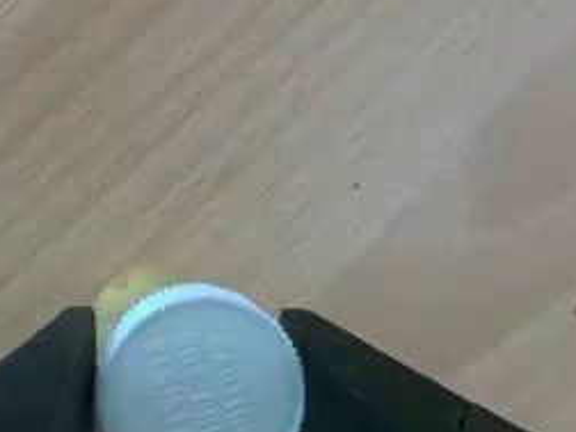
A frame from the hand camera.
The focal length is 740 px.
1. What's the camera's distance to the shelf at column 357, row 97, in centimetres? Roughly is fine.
It's roughly 16 centimetres from the lens.
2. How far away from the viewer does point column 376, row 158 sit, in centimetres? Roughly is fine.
Roughly 16 centimetres from the viewpoint.
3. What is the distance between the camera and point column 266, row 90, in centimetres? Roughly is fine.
Somewhere near 16 centimetres.
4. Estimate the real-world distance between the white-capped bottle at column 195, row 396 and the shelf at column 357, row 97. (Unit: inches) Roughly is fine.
My estimate is 4 inches.
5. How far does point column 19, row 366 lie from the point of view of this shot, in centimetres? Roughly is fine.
Close to 8 centimetres.
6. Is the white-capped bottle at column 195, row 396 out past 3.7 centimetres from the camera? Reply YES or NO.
YES.
